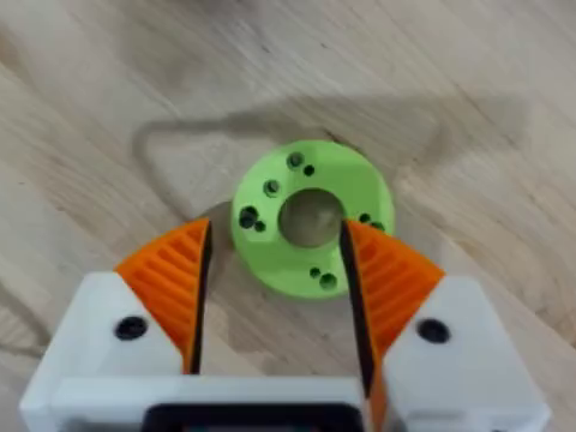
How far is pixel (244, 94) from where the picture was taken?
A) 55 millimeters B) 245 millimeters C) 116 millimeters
B
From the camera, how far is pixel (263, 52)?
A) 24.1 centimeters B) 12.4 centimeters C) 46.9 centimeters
A
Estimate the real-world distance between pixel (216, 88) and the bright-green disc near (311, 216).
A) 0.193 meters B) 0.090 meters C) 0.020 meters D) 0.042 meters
B
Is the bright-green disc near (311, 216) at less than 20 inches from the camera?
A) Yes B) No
A
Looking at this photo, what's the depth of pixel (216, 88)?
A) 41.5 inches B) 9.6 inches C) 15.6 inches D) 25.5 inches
B
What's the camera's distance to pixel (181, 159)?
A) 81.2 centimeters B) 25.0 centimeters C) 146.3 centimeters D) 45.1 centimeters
B
